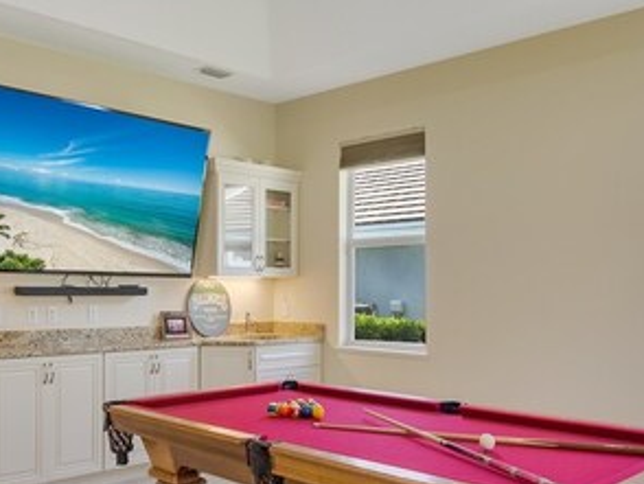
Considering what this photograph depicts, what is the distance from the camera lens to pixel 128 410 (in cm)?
306

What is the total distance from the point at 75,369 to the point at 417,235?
2.56m

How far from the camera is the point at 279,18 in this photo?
5.21 meters

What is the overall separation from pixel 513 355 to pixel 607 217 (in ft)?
3.37

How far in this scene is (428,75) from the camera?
17.1 feet

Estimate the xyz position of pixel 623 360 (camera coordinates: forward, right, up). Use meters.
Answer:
(4.13, 1.71, -0.68)

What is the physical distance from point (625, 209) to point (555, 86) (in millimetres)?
887

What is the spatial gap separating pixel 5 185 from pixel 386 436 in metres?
3.05

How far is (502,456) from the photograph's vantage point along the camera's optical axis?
2353mm

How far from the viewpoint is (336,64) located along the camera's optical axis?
515cm

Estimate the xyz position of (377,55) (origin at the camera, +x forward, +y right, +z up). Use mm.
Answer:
(4985, 371, 1246)

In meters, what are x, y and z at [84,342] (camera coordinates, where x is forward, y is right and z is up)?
(4.68, -1.58, -0.67)

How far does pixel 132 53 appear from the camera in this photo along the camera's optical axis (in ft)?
16.0

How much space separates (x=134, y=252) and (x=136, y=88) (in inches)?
47.1

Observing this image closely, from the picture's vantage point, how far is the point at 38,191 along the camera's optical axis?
4.59m

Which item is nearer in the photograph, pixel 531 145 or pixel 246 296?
pixel 531 145

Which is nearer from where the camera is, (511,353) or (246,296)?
(511,353)

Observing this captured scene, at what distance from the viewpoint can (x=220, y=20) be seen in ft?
16.4

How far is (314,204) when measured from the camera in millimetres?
5945

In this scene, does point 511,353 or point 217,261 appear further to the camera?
point 217,261

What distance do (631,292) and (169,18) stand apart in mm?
3281
